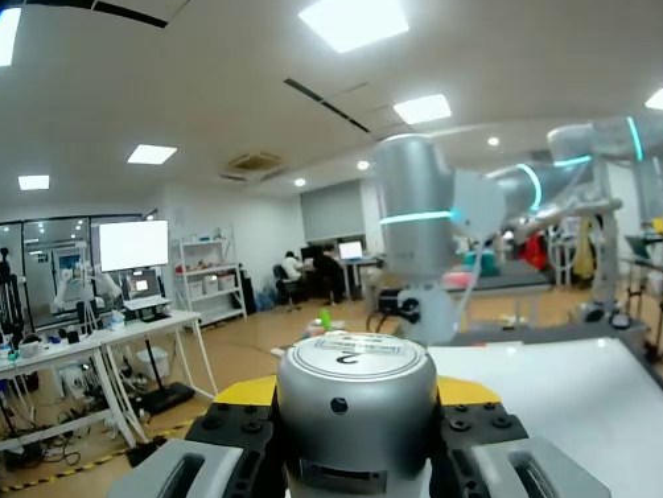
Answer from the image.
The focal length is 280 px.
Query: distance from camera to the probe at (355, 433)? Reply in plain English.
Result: The probe at (355, 433) is at a depth of 6.9 cm.
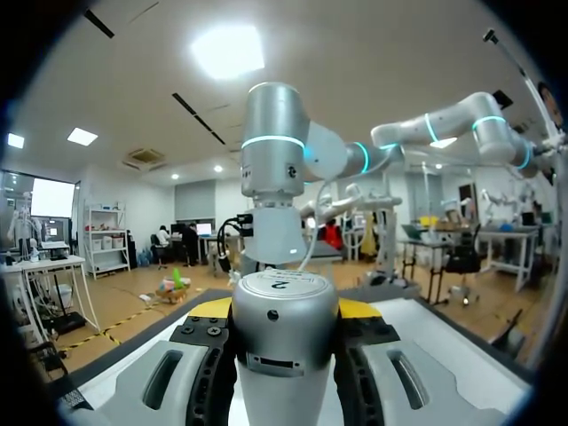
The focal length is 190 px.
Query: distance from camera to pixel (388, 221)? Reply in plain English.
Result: Pixel (388, 221) is at a depth of 191.2 cm.
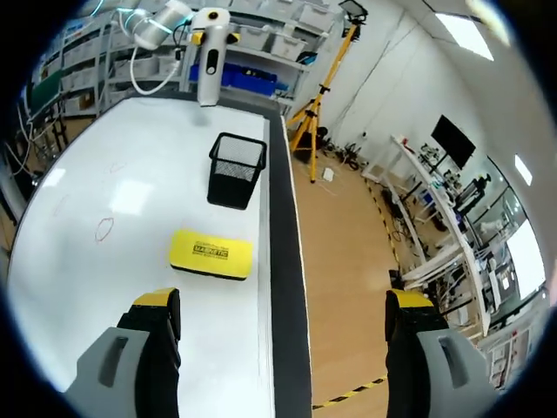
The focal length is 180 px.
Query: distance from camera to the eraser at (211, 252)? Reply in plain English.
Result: The eraser at (211, 252) is at a depth of 21.6 cm.
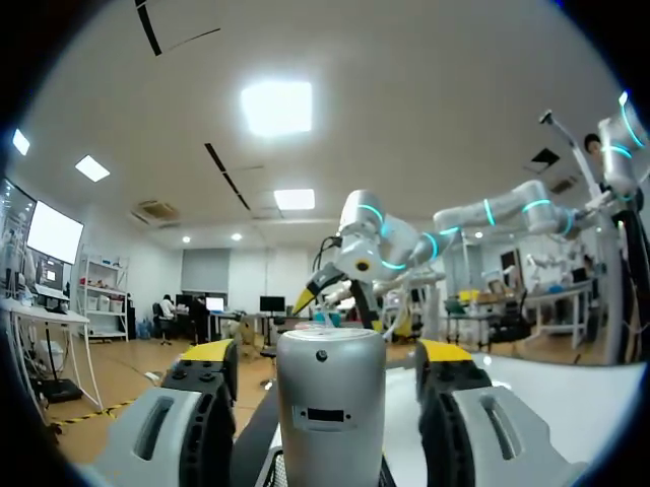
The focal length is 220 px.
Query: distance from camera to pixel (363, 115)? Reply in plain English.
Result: Pixel (363, 115) is at a depth of 177.4 cm.
